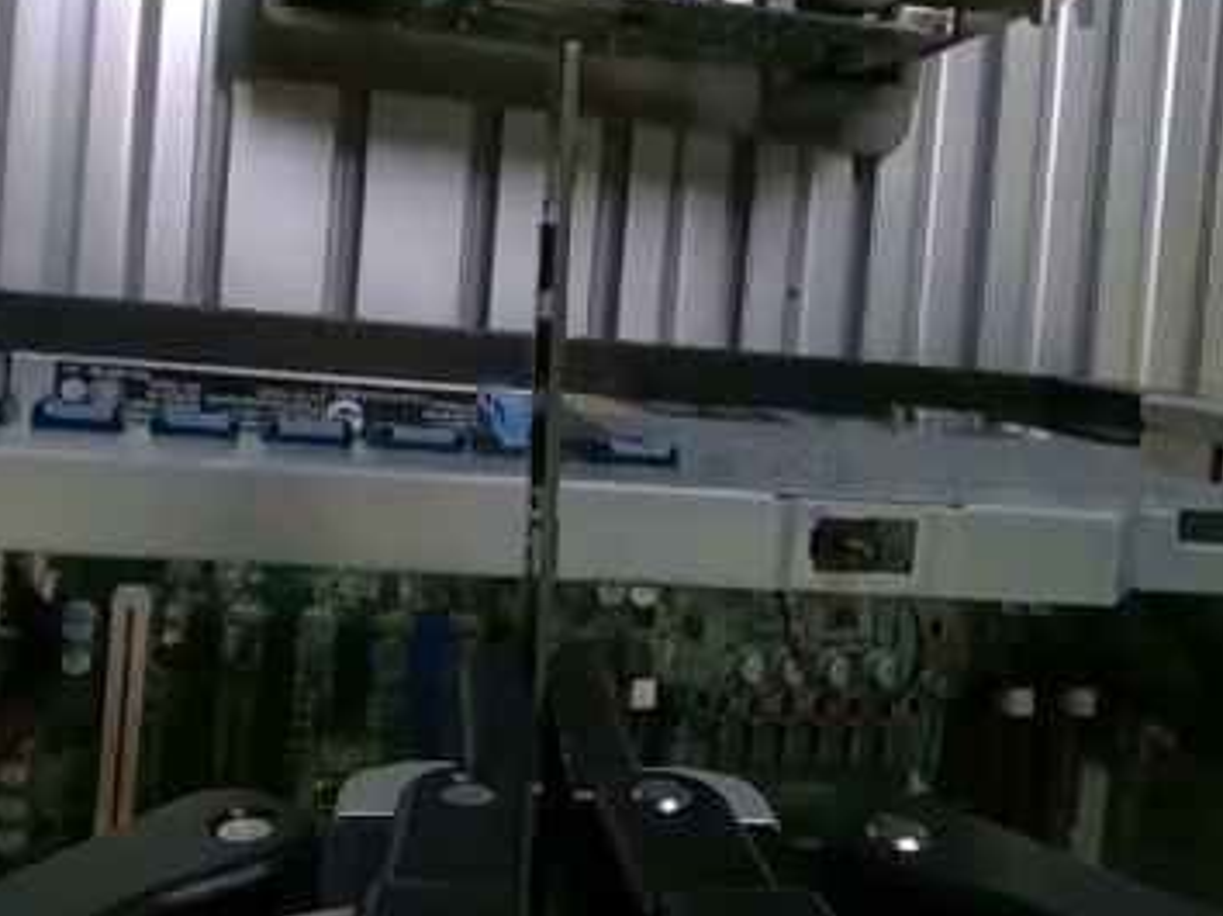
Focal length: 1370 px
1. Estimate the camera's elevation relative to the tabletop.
38.9 centimeters.
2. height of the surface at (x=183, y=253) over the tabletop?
0.0 centimeters.
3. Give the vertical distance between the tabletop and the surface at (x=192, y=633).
1.6 centimeters.
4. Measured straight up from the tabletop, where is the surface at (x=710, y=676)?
1.9 centimeters.
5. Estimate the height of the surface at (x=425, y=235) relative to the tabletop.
0.0 centimeters.
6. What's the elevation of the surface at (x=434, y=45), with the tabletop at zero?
1.6 centimeters.
